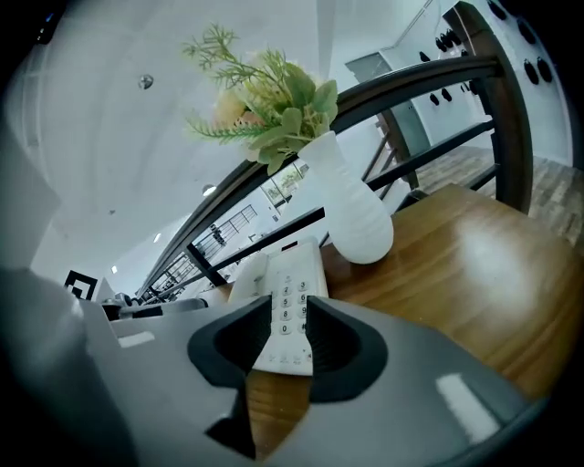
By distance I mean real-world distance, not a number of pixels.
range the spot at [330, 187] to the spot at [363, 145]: 1962 mm
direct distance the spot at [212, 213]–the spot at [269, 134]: 423 mm
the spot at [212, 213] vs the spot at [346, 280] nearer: the spot at [346, 280]
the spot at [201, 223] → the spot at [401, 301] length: 616 mm
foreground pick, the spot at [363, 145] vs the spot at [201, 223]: the spot at [201, 223]
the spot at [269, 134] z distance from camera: 125 mm
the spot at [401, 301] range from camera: 133 mm
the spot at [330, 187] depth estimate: 185 mm
